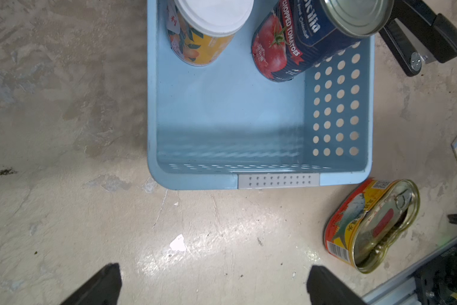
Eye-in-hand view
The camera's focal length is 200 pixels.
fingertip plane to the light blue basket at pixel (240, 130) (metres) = 0.168
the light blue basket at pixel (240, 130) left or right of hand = right
